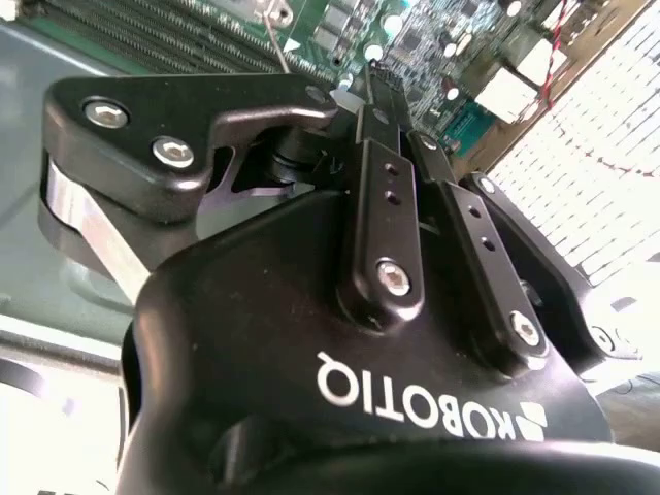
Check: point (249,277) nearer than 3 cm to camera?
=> Nope
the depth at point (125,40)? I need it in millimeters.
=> The distance from the camera to point (125,40) is 193 mm.
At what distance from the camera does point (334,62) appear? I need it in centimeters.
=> The estimated depth of point (334,62) from the camera is 20.1 cm.
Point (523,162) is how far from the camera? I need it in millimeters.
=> Point (523,162) is at a depth of 181 mm.
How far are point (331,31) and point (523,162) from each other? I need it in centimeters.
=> Point (331,31) and point (523,162) are 10.5 cm apart.
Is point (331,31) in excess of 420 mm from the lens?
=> Nope
